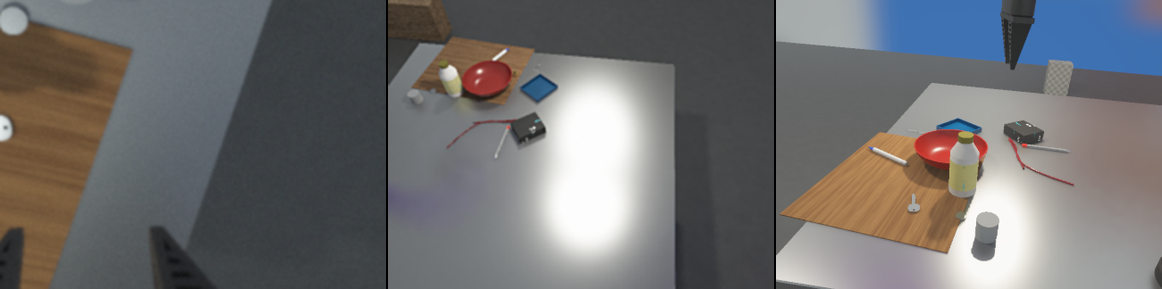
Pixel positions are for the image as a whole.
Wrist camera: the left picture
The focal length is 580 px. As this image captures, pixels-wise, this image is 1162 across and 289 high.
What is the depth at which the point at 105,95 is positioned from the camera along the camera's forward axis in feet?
1.469

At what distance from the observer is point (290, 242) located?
4.756 ft

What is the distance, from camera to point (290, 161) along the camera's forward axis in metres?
1.325

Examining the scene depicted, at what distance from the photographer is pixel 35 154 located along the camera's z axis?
46.5 centimetres

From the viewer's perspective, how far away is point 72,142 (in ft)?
1.526

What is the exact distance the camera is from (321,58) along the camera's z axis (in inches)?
47.43
